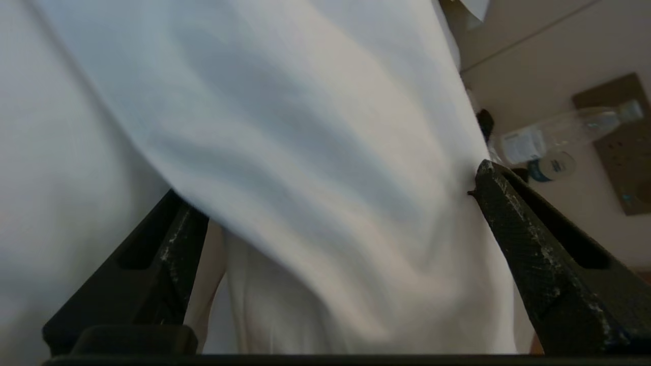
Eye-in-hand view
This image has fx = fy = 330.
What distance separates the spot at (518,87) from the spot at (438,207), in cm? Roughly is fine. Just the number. 71
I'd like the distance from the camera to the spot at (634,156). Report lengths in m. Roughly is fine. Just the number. 0.64
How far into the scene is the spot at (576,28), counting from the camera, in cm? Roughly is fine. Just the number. 59
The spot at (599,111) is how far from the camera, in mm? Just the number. 613
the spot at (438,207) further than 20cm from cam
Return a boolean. false
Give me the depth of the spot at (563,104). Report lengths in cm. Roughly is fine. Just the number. 66
